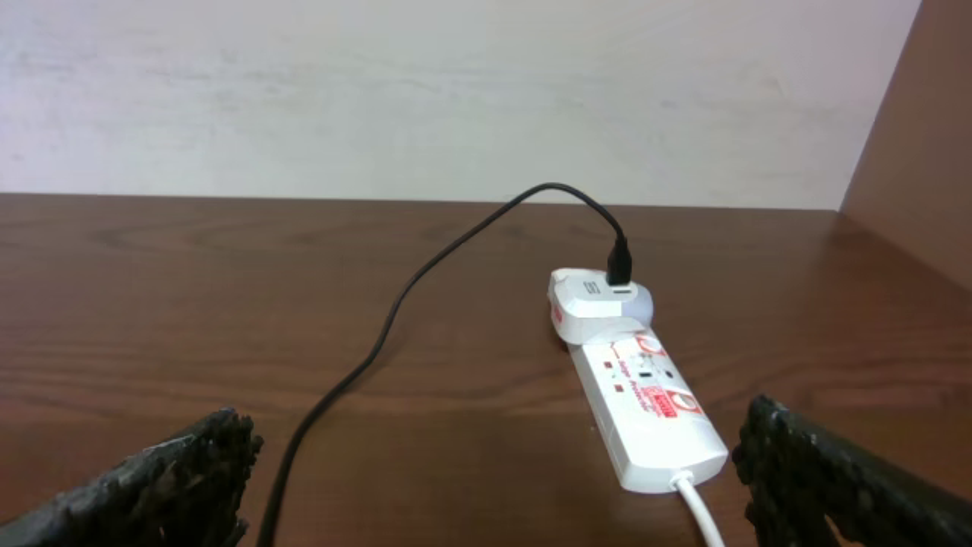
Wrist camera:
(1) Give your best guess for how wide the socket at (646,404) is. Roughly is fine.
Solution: Just about 7 centimeters.
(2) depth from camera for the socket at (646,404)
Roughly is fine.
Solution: Roughly 30 centimeters from the viewpoint.
